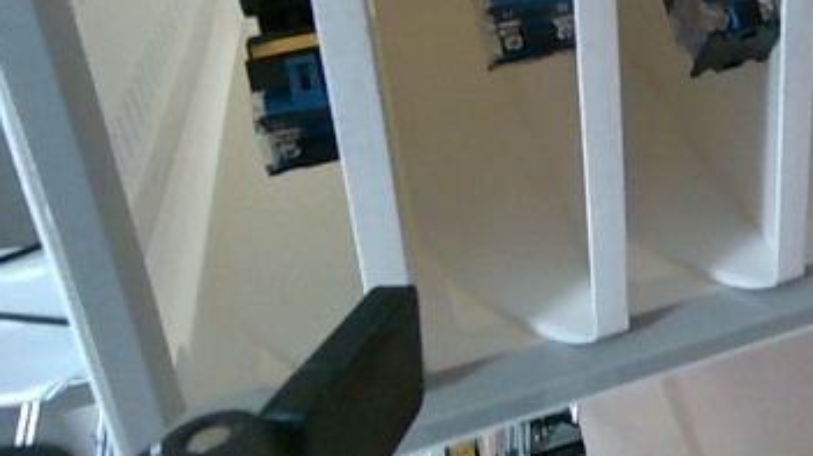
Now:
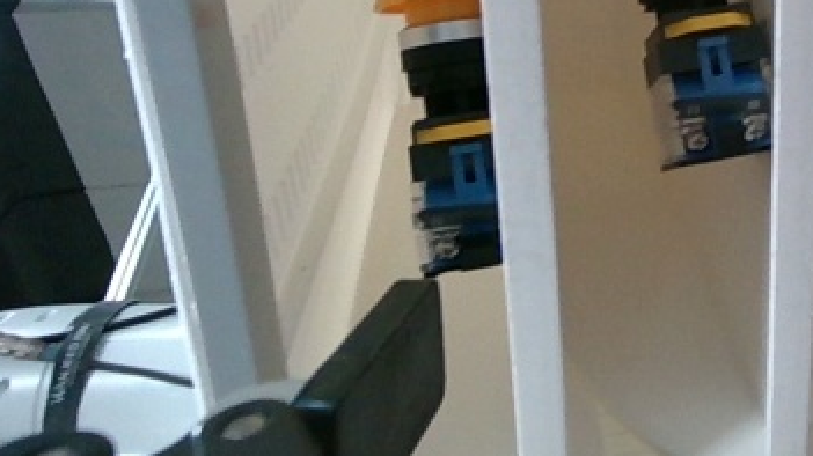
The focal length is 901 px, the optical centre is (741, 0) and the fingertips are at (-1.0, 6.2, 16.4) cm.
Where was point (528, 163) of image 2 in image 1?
[355, 69]
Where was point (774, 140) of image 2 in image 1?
[577, 37]
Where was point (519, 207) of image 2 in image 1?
[350, 107]
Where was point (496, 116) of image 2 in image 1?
[322, 30]
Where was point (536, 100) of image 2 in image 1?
[357, 13]
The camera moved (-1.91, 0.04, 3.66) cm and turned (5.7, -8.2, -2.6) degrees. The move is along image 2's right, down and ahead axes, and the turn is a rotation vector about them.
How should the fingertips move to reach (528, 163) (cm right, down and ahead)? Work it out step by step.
Match in image 1: (355, 69)
Lens distortion: small, but the shift is too small to rely on once the turn is undone
Estimated depth ≈ 20.1 cm
Right of the camera = (x - centre x) * depth / focal length = (528 - 741) * 20.1 / 901 = -4.8 cm
Down from the camera = (y - centre y) * depth / focal length = (163 - 0) * 20.1 / 901 = 3.6 cm
From the fingertips = (right, down, depth) - fingertips = (-4.8, 3.6, 20.1) - (-1.0, 6.2, 16.4) = (-3.8, -2.6, 3.7) cm
Between the fingers? no
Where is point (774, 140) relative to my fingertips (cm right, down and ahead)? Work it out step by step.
Match in image 1: (577, 37)
Lens distortion: small
With the camera's turn undone = (577, 37) rotated by (-5.7, 8.2, 2.6) degrees = (703, 122)
Disparity in x = 703 - 774 = -71 px
Pixels from centre = 703 - 741 = -38 px
Depth = (focal length * move right - pixels from centre * move ahead) / disparity = (901 * (-1.91) - (-38) * 3.66) / (-71) = (-1720.91 - (-139.08)) / (-71) = -1581.83 / (-71) = 22.3 cm
Right of the camera = (x - centre x) * depth / focal length = (774 - 741) * 22.3 / 901 = 0.8 cm
Down from the camera = (y - centre y) * depth / focal length = (140 - 0) * 22.3 / 901 = 3.5 cm
From the fingertips = (right, down, depth) - fingertips = (0.8, 3.5, 22.3) - (-1.0, 6.2, 16.4) = (1.8, -2.7, 5.9) cm
Between the fingers? no
